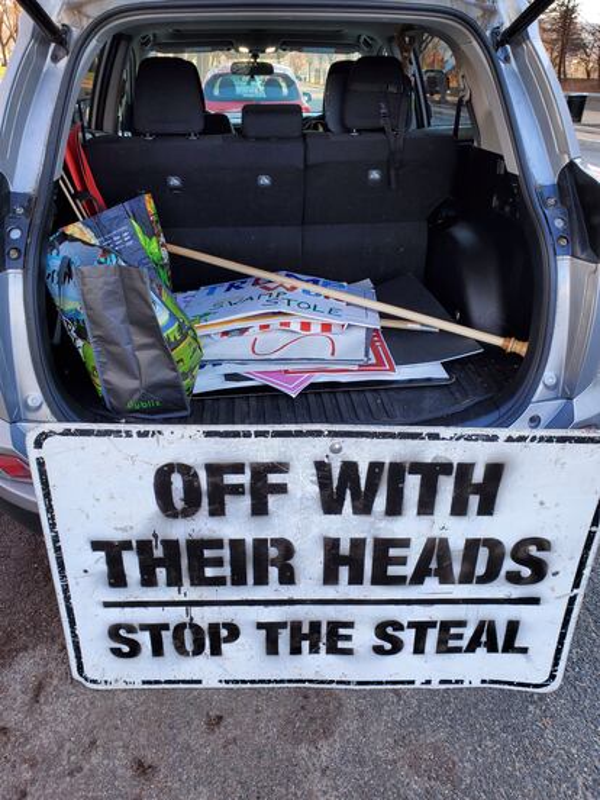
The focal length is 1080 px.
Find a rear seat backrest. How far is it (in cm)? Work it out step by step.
Pixel: (364, 181)
Edge pixels: (358, 277), (390, 57)
Apparent size = √((390 − 358)² + (277 − 57)²) = 222 px
True size ≈ 67.9 cm
Distance from the camera = focal length × true size / apparent size = 1080 × 67.9 / 222 = 330.3 cm
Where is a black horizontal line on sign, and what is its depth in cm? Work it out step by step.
Pixel: (321, 602)
Edge pixels: (107, 606), (538, 597)
Apparent size = √((538 − 107)² + (606 − 597)²) = 431 px
True size ≈ 86.6 cm
Distance from the camera = focal length × true size / apparent size = 1080 × 86.6 / 431 = 217.0 cm
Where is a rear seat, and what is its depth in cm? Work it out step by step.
Pixel: (281, 178)
Edge pixels: (90, 158), (447, 196)
Apparent size = √((447 − 90)² + (196 − 158)²) = 359 px
True size ≈ 108.0 cm
Distance from the camera = focal length × true size / apparent size = 1080 × 108.0 / 359 = 324.9 cm
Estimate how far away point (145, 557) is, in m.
2.130
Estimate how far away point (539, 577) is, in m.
2.150
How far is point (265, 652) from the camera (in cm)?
222.9
